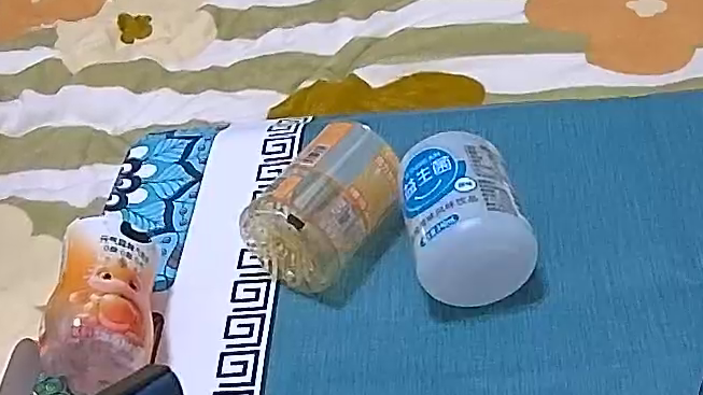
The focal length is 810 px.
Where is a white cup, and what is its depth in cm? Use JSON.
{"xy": [468, 219], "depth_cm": 37.8}
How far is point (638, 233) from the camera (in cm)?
43.9
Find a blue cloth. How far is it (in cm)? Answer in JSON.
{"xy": [619, 305], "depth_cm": 40.5}
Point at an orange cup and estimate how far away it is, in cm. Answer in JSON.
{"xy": [102, 305], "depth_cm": 36.5}
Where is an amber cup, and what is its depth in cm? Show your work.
Position in the image: (318, 213)
Endpoints: (269, 266), (389, 146)
Apparent size = √((389 − 269)² + (266 − 146)²) = 170 px
True size ≈ 9.1 cm
Distance from the camera = focal length × true size ÷ apparent size = 810 × 9.1 ÷ 170 = 43.4 cm
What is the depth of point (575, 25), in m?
0.936
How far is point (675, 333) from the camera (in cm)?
38.7
